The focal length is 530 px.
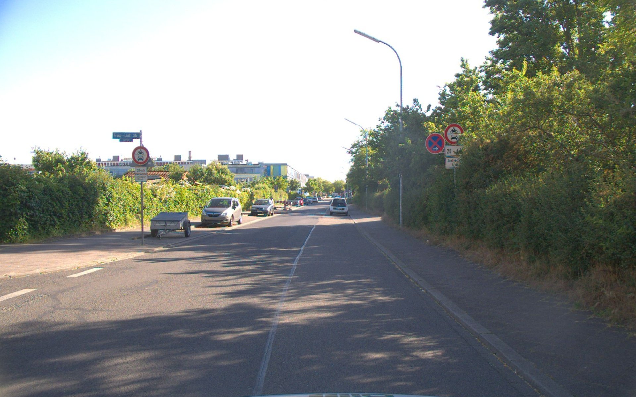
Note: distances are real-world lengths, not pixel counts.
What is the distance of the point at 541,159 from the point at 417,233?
27.6 ft

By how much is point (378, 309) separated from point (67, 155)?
33836 millimetres

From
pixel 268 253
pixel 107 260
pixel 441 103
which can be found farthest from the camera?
pixel 441 103

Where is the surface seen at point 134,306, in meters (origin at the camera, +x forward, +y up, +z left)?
(7.51, -1.49, 2.65)

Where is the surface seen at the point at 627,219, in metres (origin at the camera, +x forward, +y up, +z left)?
(6.34, -0.27, -3.60)

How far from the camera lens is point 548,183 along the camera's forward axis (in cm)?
938

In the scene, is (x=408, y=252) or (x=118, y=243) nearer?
(x=408, y=252)

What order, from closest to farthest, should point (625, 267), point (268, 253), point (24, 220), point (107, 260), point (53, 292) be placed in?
1. point (625, 267)
2. point (53, 292)
3. point (107, 260)
4. point (268, 253)
5. point (24, 220)

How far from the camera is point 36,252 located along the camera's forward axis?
557 inches

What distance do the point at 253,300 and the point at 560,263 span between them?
4.99m

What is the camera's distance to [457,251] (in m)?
13.6

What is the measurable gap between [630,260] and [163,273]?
831cm

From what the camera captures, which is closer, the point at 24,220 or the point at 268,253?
the point at 268,253

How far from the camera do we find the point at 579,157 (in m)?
8.46

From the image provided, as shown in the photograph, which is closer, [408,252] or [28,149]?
[408,252]

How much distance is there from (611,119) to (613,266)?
1.95m

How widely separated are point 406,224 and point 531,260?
14173mm

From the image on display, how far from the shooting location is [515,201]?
10.7m

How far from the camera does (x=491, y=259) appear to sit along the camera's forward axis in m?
11.5

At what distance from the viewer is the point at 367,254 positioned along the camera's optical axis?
45.9ft

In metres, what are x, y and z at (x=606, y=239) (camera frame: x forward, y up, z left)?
(6.45, -0.50, -3.42)

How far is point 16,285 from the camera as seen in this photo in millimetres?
9759

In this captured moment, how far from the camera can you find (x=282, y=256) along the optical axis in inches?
526
